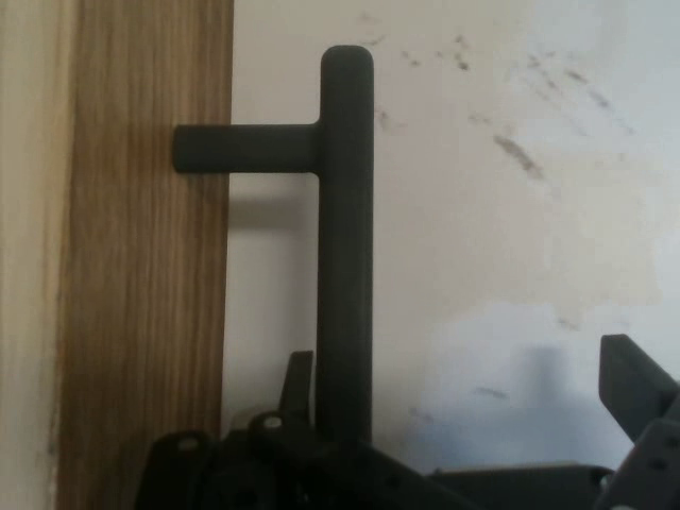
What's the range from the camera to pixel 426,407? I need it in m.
Pixel 426,407 sits about 0.228 m away.

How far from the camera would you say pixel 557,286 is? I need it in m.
Close to 0.227 m.

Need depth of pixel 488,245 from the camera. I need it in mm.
232 mm from the camera.

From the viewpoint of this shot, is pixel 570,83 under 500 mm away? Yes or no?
yes

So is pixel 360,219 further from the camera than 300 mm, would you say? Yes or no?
no

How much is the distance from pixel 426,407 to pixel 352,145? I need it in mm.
Close to 112 mm.

